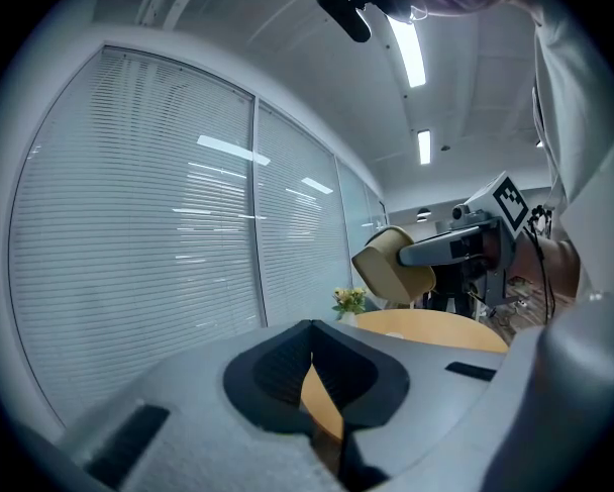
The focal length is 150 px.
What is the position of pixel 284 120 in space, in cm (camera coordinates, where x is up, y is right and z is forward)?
(100.3, -18.5, 101.6)

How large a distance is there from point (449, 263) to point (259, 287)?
752 mm

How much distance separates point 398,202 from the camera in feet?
12.32

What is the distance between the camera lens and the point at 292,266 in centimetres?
93.1

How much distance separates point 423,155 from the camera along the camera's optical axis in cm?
218.7

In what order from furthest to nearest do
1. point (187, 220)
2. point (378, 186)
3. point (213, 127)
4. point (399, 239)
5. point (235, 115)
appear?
point (378, 186) > point (235, 115) > point (213, 127) > point (187, 220) > point (399, 239)

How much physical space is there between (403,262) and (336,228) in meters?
1.28

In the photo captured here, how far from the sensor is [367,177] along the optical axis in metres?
2.64

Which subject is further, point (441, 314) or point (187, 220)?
point (441, 314)

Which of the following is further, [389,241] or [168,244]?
[168,244]

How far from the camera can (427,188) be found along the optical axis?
10.819 feet

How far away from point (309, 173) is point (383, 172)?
3628 millimetres

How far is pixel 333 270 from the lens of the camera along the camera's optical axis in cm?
130.6

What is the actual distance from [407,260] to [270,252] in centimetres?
72.5

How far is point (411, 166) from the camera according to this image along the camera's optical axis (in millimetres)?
3373

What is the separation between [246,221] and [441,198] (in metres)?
4.71

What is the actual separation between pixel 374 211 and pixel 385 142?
162.1 cm

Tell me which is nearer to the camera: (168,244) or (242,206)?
(168,244)

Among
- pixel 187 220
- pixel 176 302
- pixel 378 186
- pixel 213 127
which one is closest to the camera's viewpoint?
pixel 176 302

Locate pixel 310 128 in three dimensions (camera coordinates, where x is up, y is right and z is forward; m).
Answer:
(1.179, 0.031, 1.315)

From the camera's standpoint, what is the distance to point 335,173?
5.204ft

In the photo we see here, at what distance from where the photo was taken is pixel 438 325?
0.63 metres

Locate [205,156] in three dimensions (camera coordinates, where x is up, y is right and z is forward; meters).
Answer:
(0.412, -0.465, 0.568)
